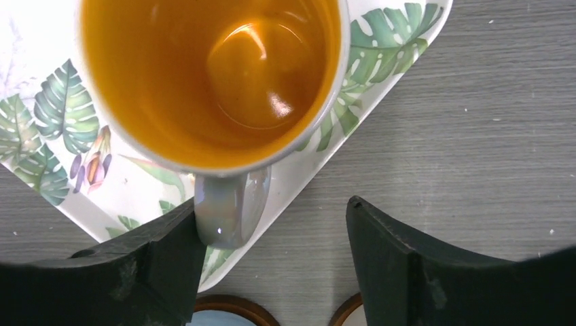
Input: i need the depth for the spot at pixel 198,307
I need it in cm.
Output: 23.6 cm.
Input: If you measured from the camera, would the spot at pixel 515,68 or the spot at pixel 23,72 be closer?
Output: The spot at pixel 515,68.
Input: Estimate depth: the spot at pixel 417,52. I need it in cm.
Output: 18.1 cm.
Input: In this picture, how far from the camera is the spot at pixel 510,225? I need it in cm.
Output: 21.0 cm.
